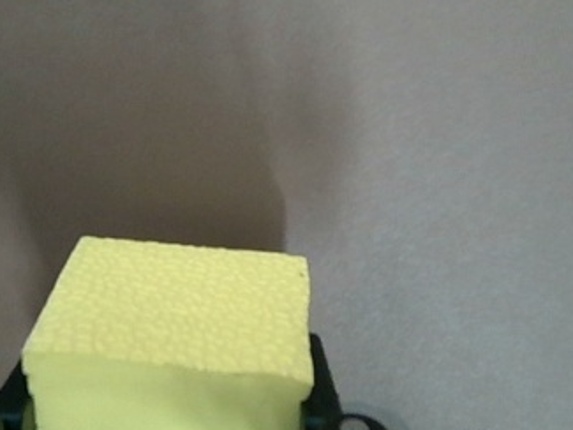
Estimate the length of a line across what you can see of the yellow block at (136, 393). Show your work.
Physical size ~ 4.8 cm
Opposite edges: (31, 392), (303, 397)
Size in the image = sqrt((303 - 31)**2 + (397 - 392)**2) = 272 px
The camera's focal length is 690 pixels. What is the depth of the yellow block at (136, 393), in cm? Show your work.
Distance from the camera = focal length * physical size / size in the image = 690 * 4.8 / 272 = 12.2 cm
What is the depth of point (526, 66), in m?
0.183
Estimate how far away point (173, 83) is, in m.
0.189
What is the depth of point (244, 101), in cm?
18.9
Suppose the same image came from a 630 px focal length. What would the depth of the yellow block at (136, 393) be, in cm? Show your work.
Distance from the camera = focal length * physical size / size in the image = 630 * 4.8 / 272 = 11.1 cm
